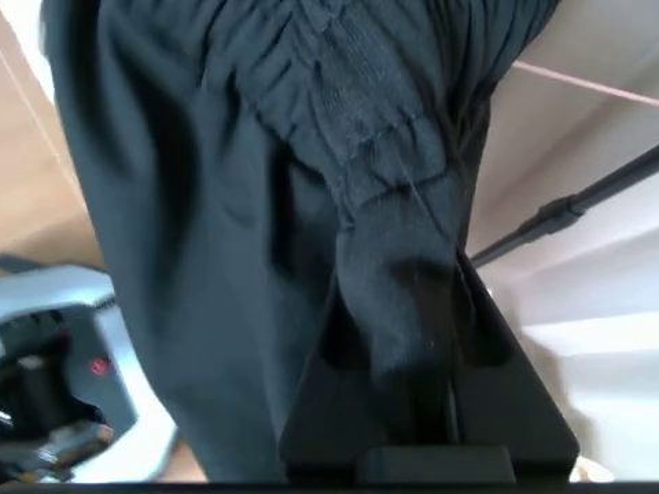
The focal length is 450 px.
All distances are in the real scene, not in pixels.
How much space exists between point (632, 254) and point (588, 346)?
0.320 m

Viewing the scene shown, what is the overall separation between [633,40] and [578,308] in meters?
0.558

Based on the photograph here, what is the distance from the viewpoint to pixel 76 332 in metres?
0.902

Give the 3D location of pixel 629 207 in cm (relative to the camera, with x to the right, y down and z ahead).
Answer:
(49.8, -6.5, 69.5)

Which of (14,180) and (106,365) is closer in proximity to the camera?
(106,365)

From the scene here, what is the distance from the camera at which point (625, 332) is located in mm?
825

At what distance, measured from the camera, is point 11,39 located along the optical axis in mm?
1289

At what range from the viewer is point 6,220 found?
3.777 ft

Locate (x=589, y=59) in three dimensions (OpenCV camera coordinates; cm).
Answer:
(39.9, -28.8, 64.8)

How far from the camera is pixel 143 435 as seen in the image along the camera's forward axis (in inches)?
33.82

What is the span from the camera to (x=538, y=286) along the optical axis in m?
1.020

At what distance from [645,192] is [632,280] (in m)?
0.180

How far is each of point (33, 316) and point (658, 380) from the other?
1216 mm

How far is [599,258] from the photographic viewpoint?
0.802m

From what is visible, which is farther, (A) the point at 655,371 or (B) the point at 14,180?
(B) the point at 14,180

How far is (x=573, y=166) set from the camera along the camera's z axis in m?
0.787

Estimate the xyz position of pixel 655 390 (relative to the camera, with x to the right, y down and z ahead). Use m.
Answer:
(0.651, 0.287, 0.828)

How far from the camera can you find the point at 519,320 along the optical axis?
45.73 inches

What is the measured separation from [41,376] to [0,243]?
1.398ft

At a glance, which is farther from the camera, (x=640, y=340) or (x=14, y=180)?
(x=14, y=180)

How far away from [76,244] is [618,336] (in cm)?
127.1
